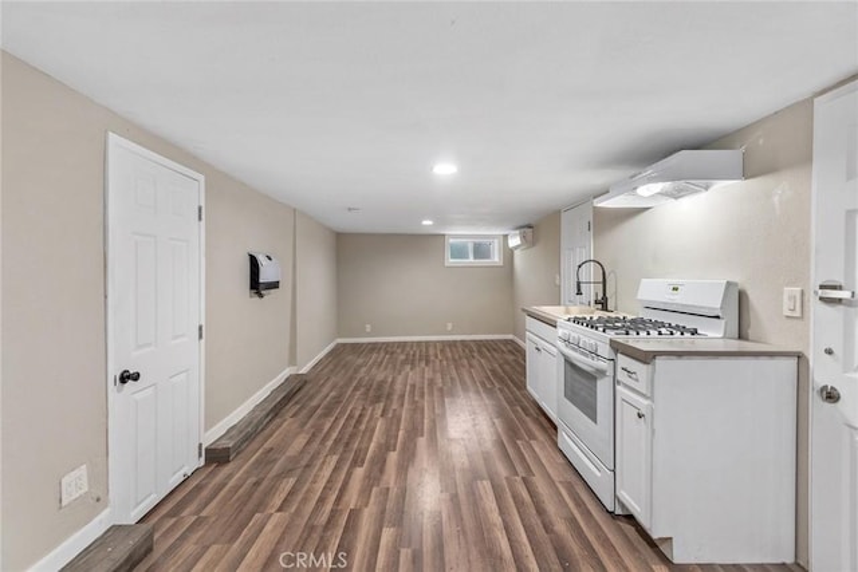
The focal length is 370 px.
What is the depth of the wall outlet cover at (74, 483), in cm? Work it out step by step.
Opposite edges: (85, 464), (61, 507)
Physical span ~ 22.2 cm
Span in pixels = sqrt((85 - 61)**2 + (507 - 464)**2) = 49 px
Depth = focal length * physical span / span in pixels = 370 * 22.2 / 49 = 167.6 cm
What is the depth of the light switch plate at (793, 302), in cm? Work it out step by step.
Opposite edges: (792, 287), (792, 318)
Physical span ~ 14.8 cm
Span in pixels = 318 - 287 = 31 px
Depth = focal length * physical span / span in pixels = 370 * 14.8 / 31 = 176.6 cm
